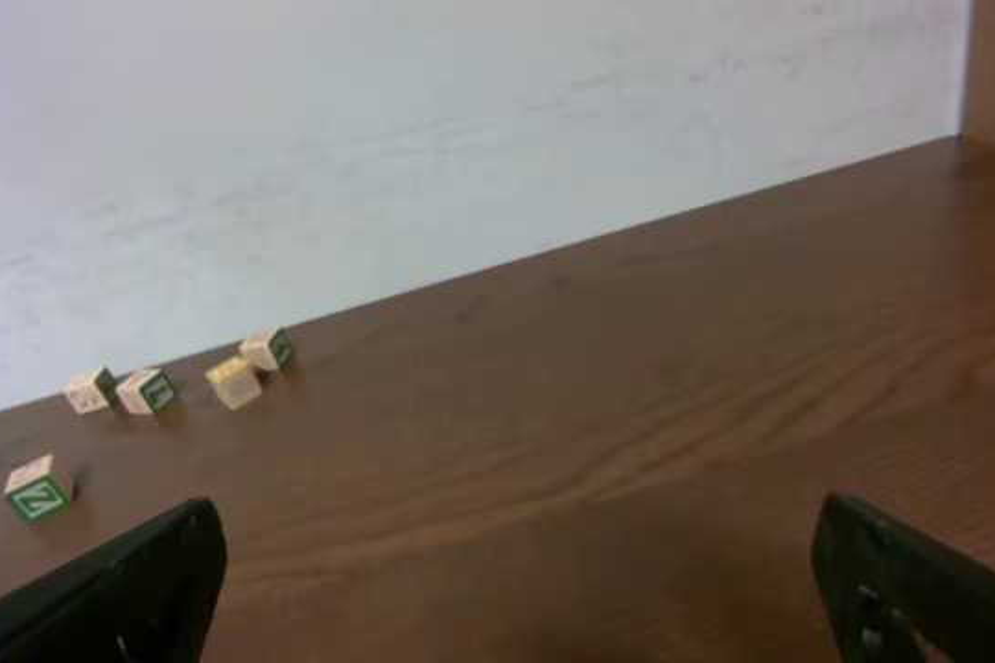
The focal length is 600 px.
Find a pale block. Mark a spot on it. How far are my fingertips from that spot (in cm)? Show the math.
Where the fingertips would meet: pixel (505, 548), depth: about 9.5 cm
Pale block: pixel (146, 389), depth: about 52.4 cm
Forward = object depth - fingertip depth = 52.4 - 9.5 = 42.9 cm
Right of the fingertips: about -31.8 cm
Down from the fingertips: about 1.9 cm
Total distance = sqrt(forward^2 + right^2 + down^2) = sqrt(42.9^2 + (-31.8)^2 + 1.9^2) = 53.4 cm
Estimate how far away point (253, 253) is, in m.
0.57
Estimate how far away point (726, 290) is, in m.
0.48
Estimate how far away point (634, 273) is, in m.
0.54
